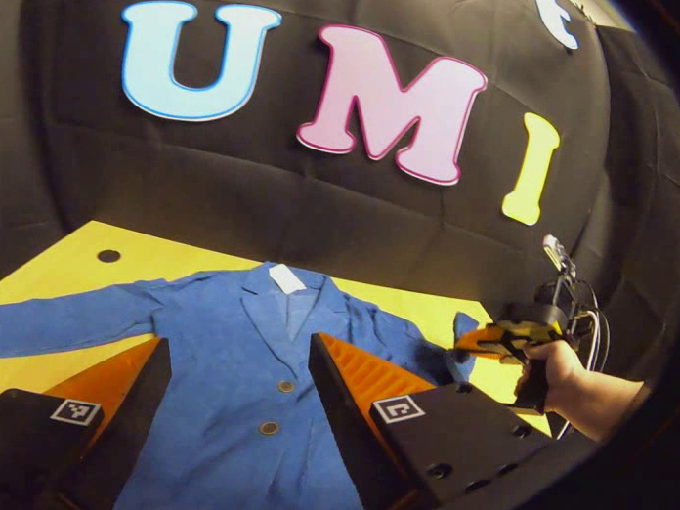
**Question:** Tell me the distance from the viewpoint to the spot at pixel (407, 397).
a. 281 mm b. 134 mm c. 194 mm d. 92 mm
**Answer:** d.

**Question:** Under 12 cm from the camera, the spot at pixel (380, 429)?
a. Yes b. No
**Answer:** a.

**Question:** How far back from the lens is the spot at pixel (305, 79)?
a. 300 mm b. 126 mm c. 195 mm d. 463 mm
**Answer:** d.

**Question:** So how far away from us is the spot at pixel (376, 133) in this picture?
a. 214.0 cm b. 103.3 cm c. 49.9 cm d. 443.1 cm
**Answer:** c.

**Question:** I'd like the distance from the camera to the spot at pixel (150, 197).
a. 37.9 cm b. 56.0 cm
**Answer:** b.

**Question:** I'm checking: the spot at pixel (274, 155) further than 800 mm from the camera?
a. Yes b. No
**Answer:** b.

